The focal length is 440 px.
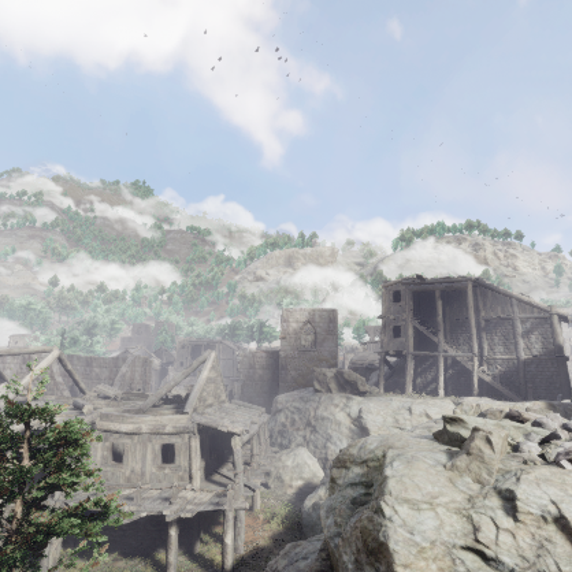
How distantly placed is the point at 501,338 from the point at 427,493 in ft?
89.8

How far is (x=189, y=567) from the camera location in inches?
718

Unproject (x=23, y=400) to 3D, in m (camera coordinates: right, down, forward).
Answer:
(-16.28, 7.16, 28.22)

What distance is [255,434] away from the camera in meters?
24.2

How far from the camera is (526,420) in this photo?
36.8 ft

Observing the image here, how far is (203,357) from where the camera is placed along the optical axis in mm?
25164

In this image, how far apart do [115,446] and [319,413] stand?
13.3 meters

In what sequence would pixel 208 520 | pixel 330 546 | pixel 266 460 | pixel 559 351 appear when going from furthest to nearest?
pixel 559 351, pixel 266 460, pixel 208 520, pixel 330 546

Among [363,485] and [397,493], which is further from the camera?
[363,485]

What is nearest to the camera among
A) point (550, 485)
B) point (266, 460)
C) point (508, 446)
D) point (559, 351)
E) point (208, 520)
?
point (550, 485)

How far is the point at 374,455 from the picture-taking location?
10.0 m

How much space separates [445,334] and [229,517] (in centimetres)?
2251

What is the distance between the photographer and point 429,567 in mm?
6647

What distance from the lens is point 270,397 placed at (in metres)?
47.4

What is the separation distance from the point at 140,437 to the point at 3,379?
13565 mm

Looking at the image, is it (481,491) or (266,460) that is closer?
(481,491)

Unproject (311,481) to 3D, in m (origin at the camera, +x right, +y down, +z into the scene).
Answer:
(1.59, 11.79, 26.73)

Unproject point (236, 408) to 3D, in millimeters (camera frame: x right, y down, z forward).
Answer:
(-2971, 7466, 26951)

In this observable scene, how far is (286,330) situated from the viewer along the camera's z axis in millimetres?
47195

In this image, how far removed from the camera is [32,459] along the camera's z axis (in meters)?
11.4

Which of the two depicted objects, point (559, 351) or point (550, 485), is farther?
point (559, 351)

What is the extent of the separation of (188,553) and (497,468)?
16.2m

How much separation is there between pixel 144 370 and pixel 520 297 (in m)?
35.9
